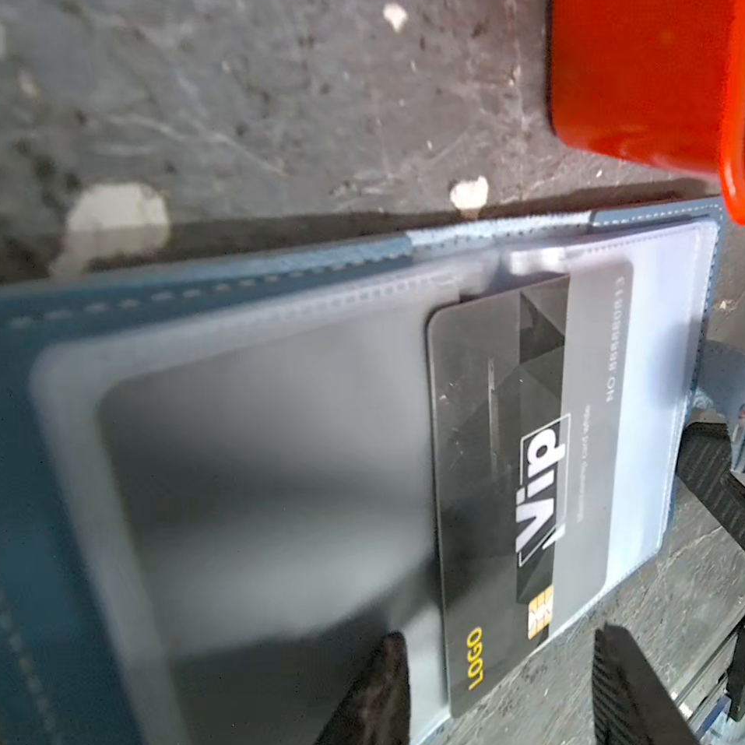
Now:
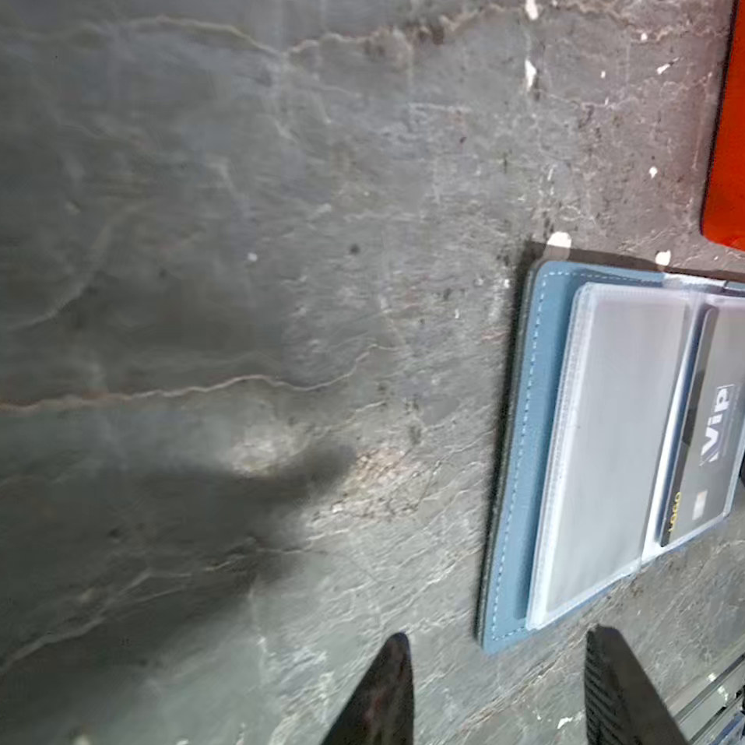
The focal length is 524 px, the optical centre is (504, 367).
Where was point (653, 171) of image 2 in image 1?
[395, 15]
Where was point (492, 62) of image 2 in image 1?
out of view
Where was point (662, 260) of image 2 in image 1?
[469, 199]
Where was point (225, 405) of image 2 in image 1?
out of view
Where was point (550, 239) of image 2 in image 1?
[82, 206]
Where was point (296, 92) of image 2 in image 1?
out of view
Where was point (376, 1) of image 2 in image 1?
out of view
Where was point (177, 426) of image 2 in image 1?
out of view
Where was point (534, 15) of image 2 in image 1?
out of view
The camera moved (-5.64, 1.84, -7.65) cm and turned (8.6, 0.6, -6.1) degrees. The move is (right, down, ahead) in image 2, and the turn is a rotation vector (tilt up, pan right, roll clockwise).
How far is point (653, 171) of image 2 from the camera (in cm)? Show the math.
Match in image 1: (395, 15)
Lens distortion: small, but non-square pixels can throw off triangulation
Depth by eye ≈ 15.6 cm
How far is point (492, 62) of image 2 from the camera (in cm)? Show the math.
Match in image 1: out of view, so can't triangulate
Depth by eye ≈ 11.1 cm
